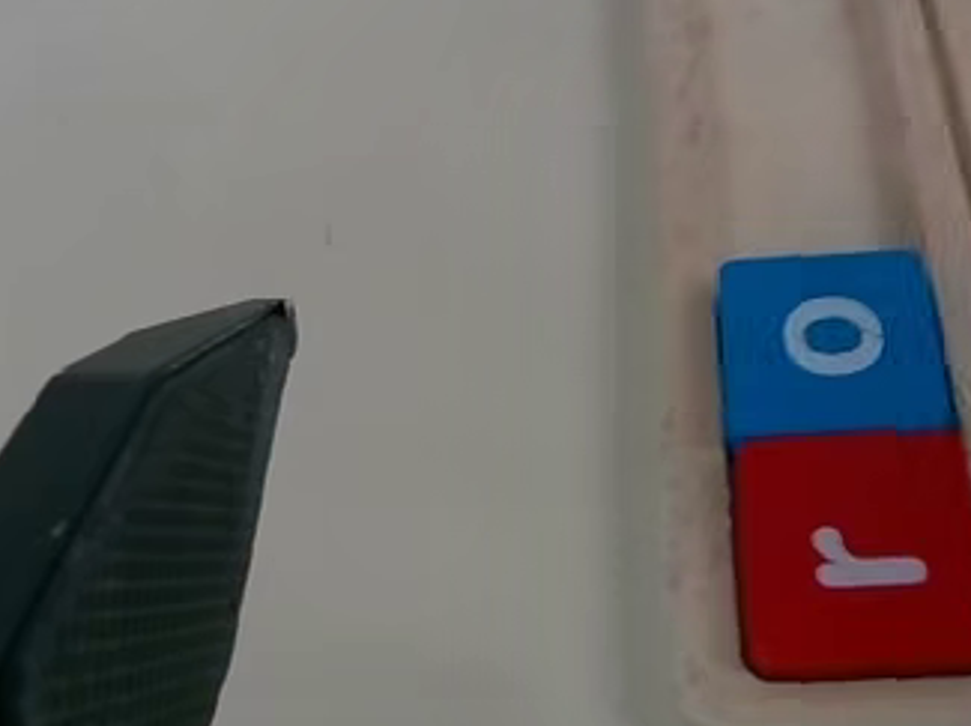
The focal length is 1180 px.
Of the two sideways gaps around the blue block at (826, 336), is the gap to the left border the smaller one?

No.

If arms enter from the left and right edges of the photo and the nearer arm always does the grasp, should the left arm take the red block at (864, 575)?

No.

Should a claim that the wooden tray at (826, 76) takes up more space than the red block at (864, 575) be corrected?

No.

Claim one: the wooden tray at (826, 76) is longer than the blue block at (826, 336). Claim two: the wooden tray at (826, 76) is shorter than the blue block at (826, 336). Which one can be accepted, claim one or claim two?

Claim one.

